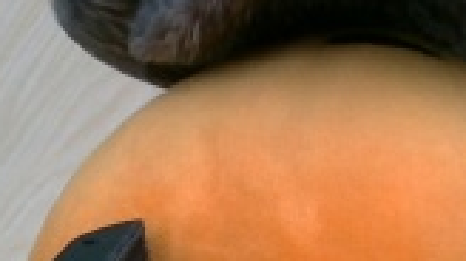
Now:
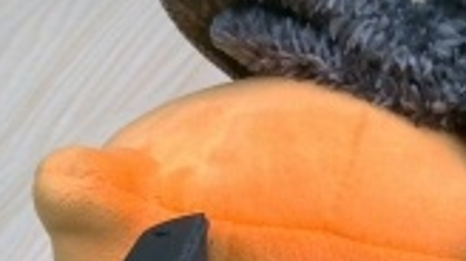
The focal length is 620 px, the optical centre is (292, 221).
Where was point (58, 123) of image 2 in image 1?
[24, 86]
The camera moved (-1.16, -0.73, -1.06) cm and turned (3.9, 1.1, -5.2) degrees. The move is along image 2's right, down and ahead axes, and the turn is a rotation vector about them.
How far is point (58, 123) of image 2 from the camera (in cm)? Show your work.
Match in image 1: (24, 86)
Lens distortion: small
Corrected for the turn = (24, 86) rotated by (-3.9, -1.1, 5.2) degrees = (25, 105)
Parallax in x = 25 - 58 = -33 px
Pixels from centre = 25 - 292 = -267 px
Depth = (focal length * move right - pixels from centre * move ahead) / parallax = (620 * (-1.16) - (-267) * (-1.06)) / (-33) = (-719.2 - 283.02) / (-33) = -1002.22 / (-33) = 30.4 cm
